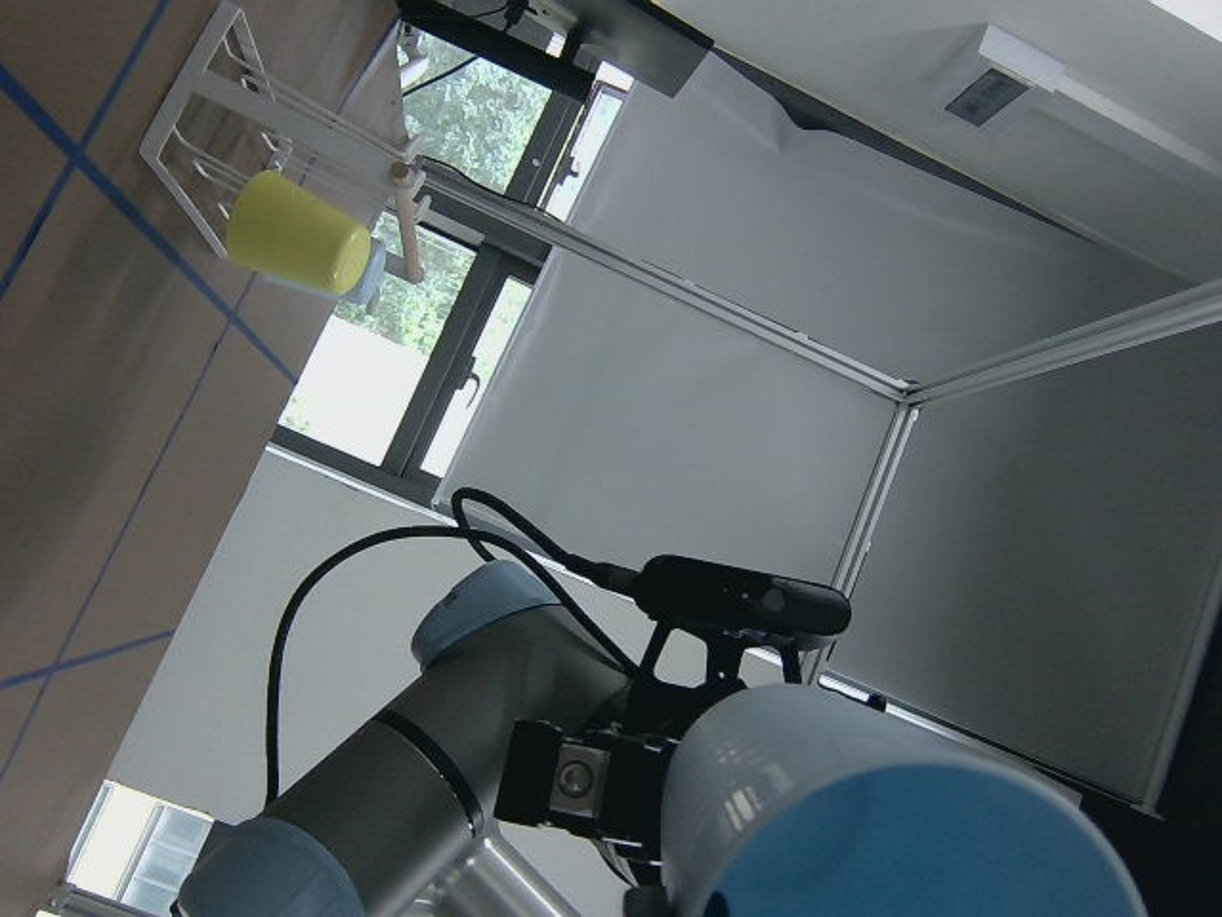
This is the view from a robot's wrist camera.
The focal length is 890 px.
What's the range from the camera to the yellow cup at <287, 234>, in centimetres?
65 centimetres
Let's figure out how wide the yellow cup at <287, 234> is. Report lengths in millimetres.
62 millimetres
